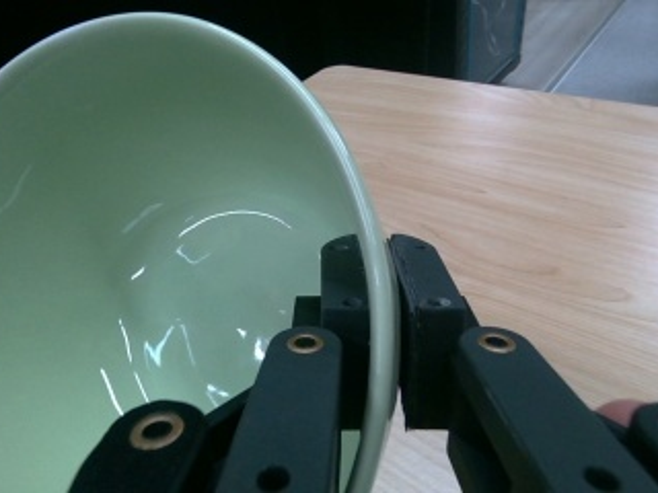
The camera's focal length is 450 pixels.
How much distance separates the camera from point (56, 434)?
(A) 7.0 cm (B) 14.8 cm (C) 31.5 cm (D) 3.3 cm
B
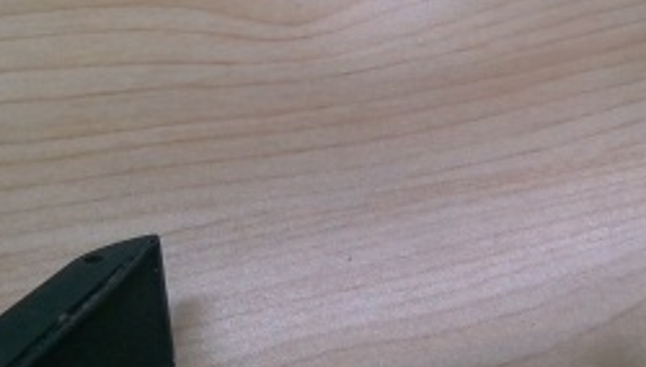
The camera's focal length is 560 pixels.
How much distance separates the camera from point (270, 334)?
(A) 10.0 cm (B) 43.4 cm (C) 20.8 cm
A
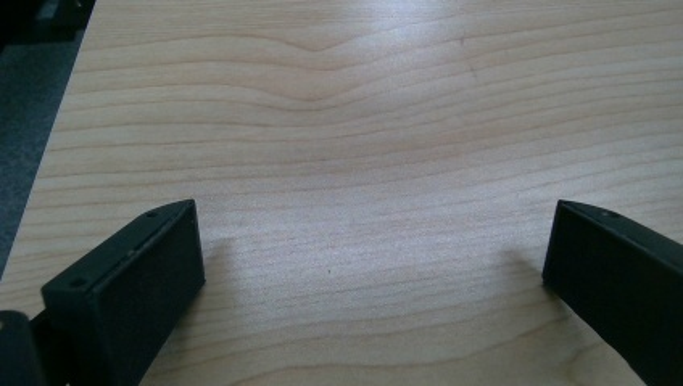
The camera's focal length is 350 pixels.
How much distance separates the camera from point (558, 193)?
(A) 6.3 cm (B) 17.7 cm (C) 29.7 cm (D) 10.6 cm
D
